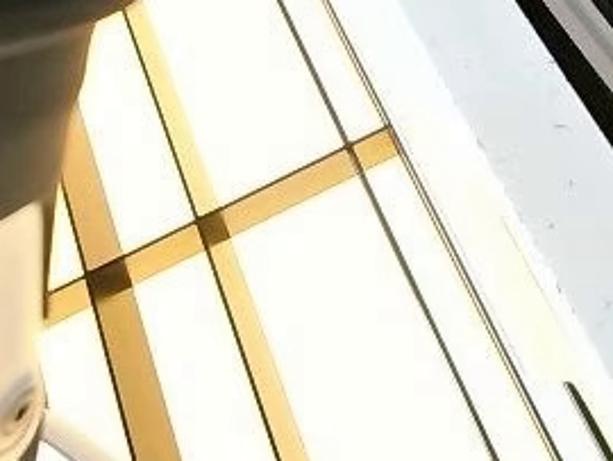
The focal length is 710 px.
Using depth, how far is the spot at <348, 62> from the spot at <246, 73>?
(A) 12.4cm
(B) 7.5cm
(A)
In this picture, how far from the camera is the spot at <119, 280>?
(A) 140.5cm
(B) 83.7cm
(B)
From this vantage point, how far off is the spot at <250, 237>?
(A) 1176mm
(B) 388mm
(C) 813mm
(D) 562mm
(C)
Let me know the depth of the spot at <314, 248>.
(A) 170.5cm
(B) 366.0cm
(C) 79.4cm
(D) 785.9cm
(C)
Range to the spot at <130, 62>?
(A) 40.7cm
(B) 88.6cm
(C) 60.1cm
(B)
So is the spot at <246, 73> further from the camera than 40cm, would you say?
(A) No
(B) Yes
(B)
